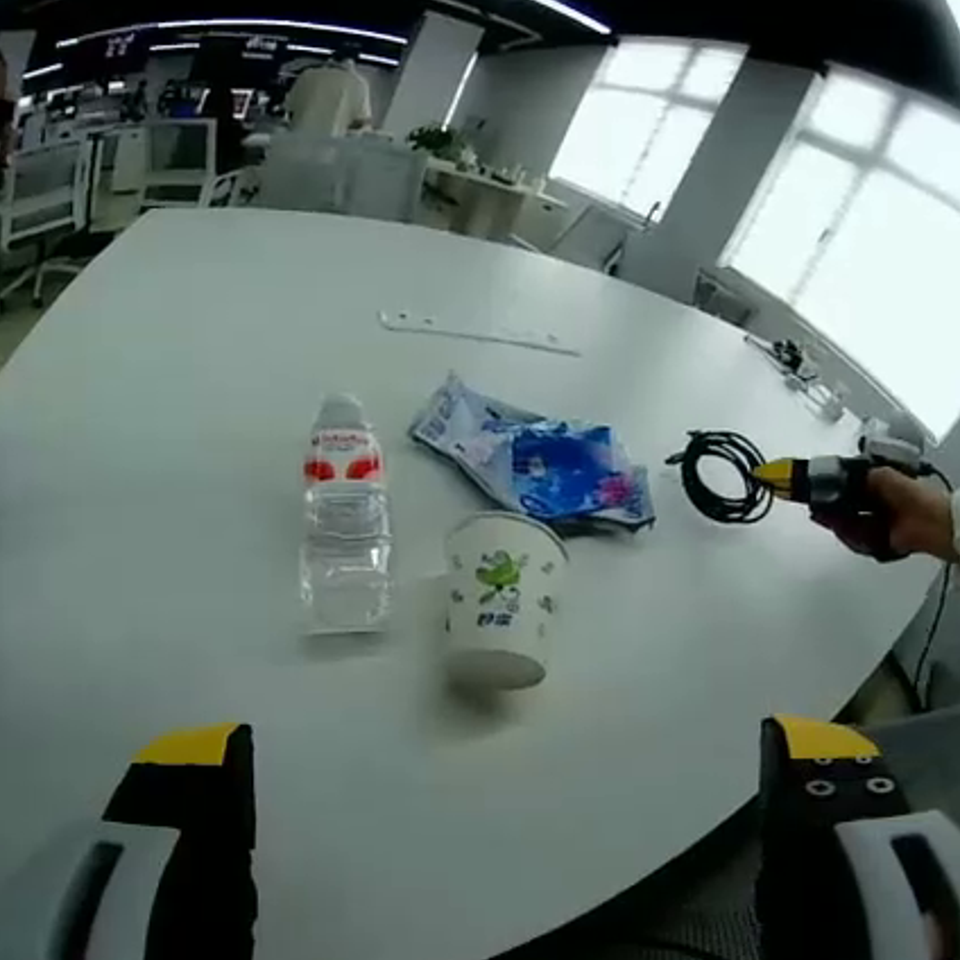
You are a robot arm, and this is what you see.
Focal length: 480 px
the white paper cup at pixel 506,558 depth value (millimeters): 248
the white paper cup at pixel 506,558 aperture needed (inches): 2.2
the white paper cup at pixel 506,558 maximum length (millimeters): 94
